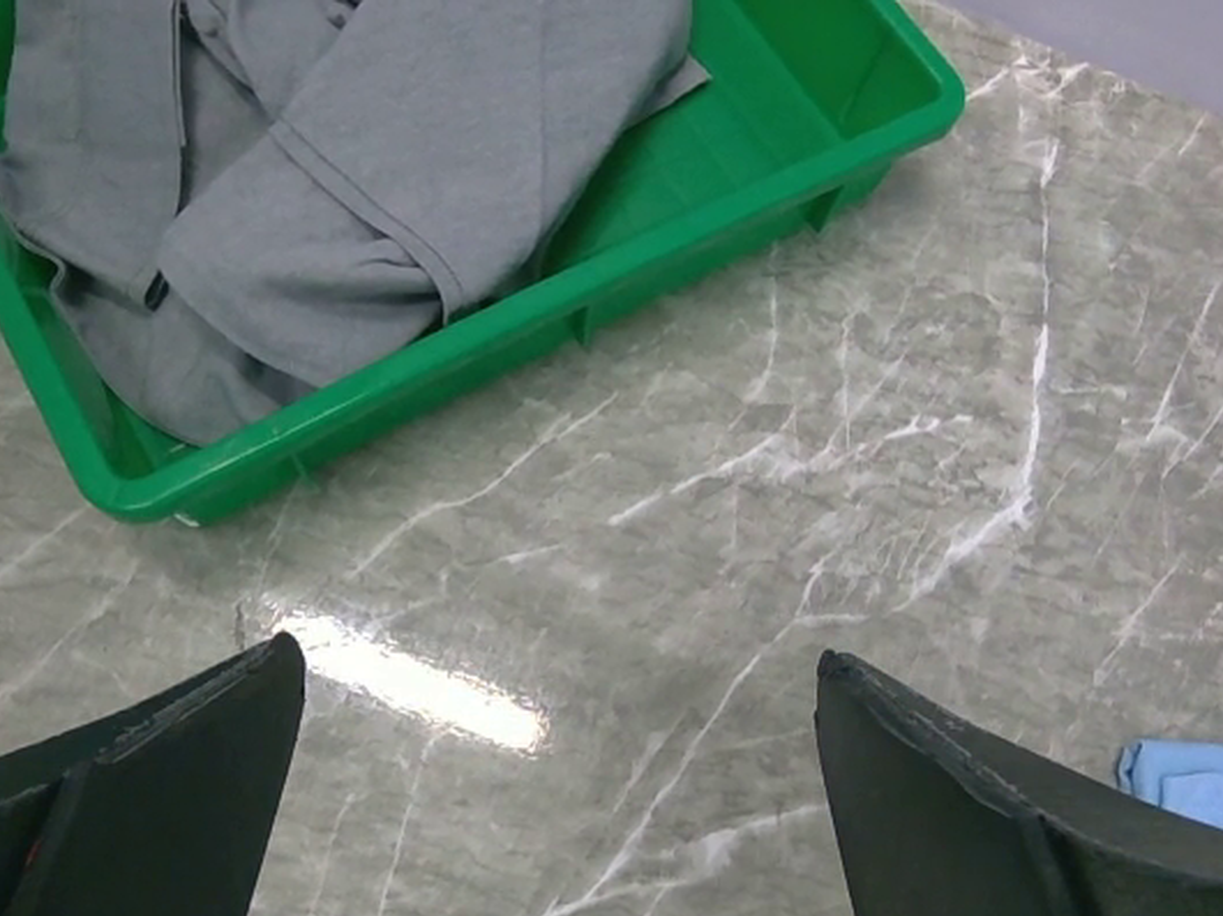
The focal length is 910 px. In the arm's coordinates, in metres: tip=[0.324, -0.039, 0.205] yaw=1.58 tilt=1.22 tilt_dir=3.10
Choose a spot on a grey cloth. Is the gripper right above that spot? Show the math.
Grey cloth: pixel (319, 185)
Going straight down, the gripper lands at: (502, 777)
Offset right in the picture ≈ -0.078 m
Offset up in the picture ≈ 0.198 m
Picture right, in the arm's axes = (cos(yaw), sin(yaw)) = (cos(1.58), sin(1.58)) = (-0.009, 1.000)
Picture up, in the arm's axes = (-sin(yaw), cos(yaw)) = (-1.000, -0.009)
Move = offset right × picture right + offset up × picture up = -0.078 × (-0.009, 1.000) + 0.198 × (-1.000, -0.009) = (-0.197, -0.080) m
Goal = tip + move = (0.324, -0.039) + (-0.197, -0.080) = (0.127, -0.119) m
Distance to move = √((-0.197)² + (-0.080)²) = 0.213 m
Lined up (within 0.02 m)? 0.213 ≥ 0.02, so no
